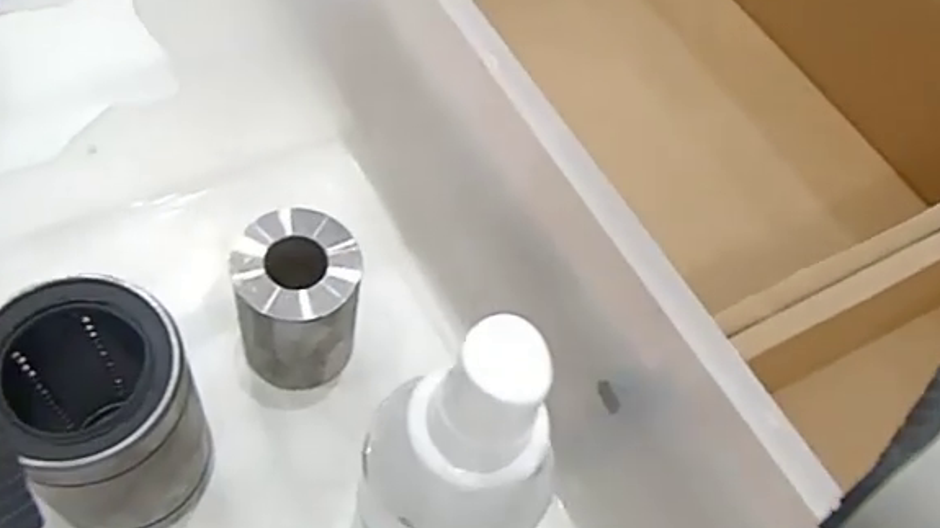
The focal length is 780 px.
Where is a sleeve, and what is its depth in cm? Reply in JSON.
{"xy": [291, 295], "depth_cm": 21.7}
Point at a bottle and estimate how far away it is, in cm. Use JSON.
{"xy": [445, 505], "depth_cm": 13.8}
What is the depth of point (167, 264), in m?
0.272
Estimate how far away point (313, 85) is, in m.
0.268
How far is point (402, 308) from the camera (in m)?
0.274
